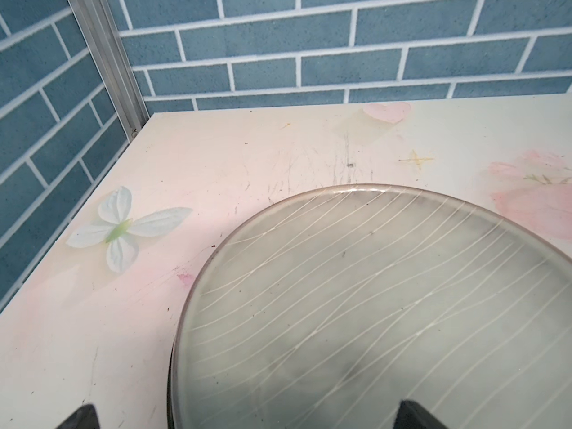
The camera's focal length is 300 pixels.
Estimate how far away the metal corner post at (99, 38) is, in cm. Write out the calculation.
Physical span: about 4.2 cm
Edge pixels: (87, 43), (118, 31)
Span in the image = sqrt((118 - 87)^2 + (43 - 31)^2) = 33 px
Distance = focal length * physical span / span in the image = 300 * 4.2 / 33 = 38.2 cm
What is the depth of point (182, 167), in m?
0.341
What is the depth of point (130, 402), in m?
0.182
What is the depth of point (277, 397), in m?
0.152
